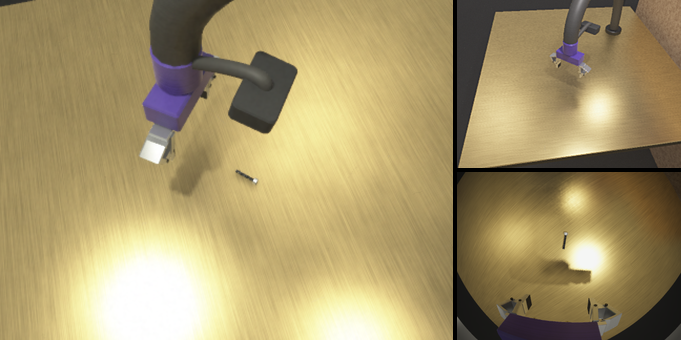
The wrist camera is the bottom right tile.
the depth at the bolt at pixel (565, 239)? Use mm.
190
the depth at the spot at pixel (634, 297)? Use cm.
21.9
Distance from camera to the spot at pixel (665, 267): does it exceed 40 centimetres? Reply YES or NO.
NO
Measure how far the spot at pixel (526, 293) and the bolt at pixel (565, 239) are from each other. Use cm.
16.3
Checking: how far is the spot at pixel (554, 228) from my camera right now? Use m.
0.194
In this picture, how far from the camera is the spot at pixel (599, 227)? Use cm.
19.1
